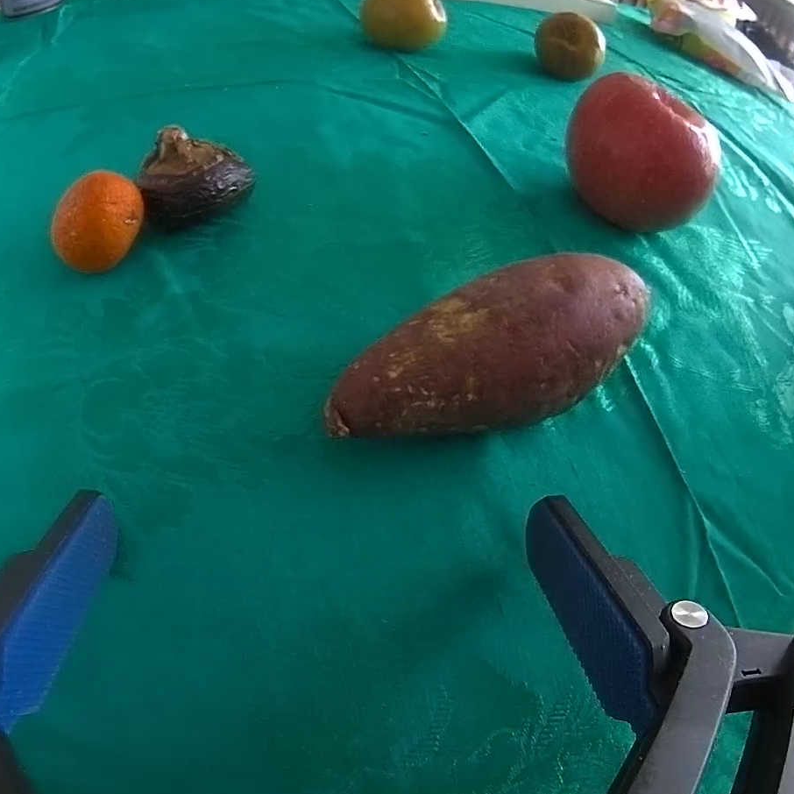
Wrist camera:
[request] Does a push to the right in the image carry the dark shrivelled fruit at (194, 180) toward or away from the sweet potato?
[reply] toward
[request] After img = np.fliplr(img), which side of the sweet potato is the dark shrivelled fruit at (194, 180) on, right or left?
[reply] right
[request] Would a gripper entering from the right border of the photo reach the red apple sooner than one entering from the left border?
[reply] yes
[request] In a top-to-bottom list of what's in the photo, would the sweet potato be placed after the small orange at (95, 222)?
[reply] yes
[request] If the arm slides the red apple to the left in the image, does that move it away from or toward the small orange at (95, 222)?
[reply] toward
